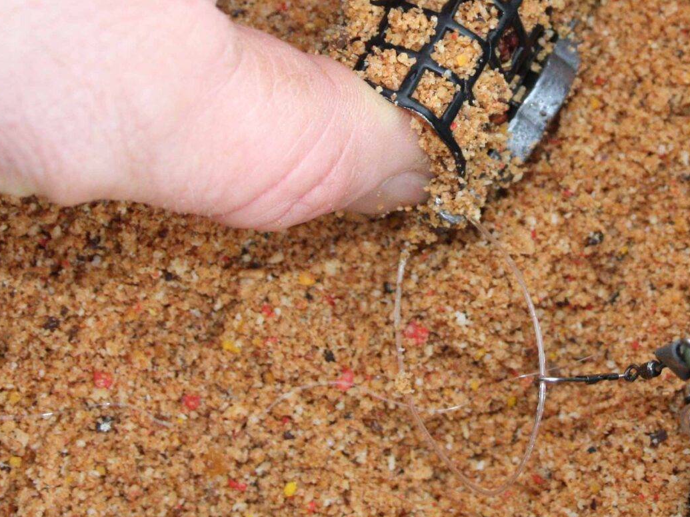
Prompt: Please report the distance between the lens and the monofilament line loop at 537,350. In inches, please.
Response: 11.8 inches

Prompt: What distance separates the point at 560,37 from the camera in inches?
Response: 12.0 inches

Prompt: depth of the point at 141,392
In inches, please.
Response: 11.6 inches

